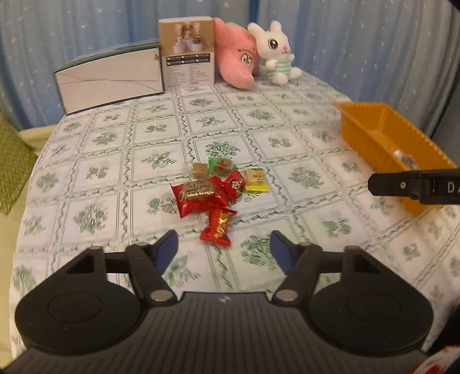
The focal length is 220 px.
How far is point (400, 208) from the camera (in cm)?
26.0
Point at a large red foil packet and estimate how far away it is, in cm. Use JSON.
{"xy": [194, 197], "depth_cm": 23.7}
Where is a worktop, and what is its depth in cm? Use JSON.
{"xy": [161, 126], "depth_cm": 37.7}
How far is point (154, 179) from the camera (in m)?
0.290
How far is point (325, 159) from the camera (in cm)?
33.2
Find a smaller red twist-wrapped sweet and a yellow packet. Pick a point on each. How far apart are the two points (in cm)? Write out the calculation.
Smaller red twist-wrapped sweet: at (218, 227), depth ≈ 22.4 cm
Yellow packet: at (256, 180), depth ≈ 27.9 cm
Offset across the image ≈ 6.9 cm
Depth offset = 27.9 − 22.4 = 5.5 cm
Straight-line distance = √(offset across the image² + depth offset²) = √(6.9² + 5.5²) = 8.8 cm
